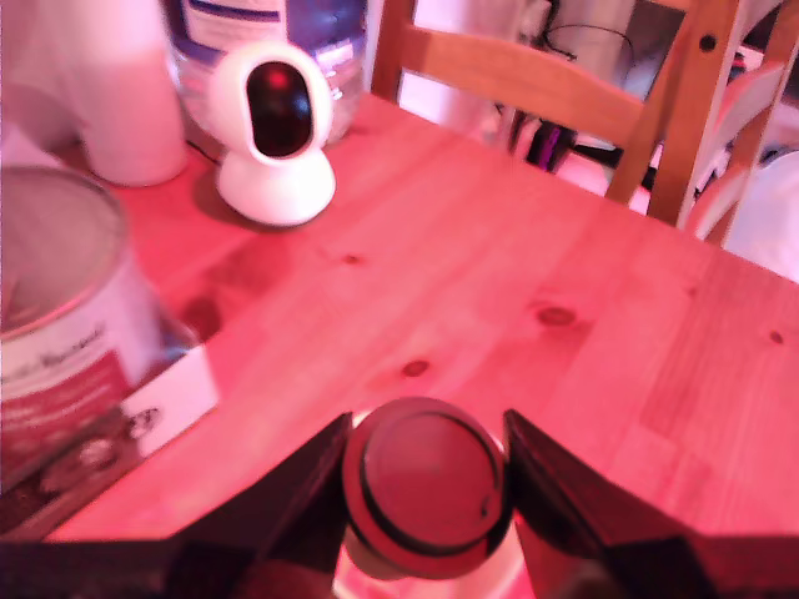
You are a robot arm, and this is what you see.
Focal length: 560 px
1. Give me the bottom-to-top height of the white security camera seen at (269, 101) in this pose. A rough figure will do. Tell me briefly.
Its top is 11 centimeters up.
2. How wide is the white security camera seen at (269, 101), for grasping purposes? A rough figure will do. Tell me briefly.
About 7 centimeters.
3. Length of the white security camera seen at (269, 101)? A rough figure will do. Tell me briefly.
I'd guess 12 centimeters.
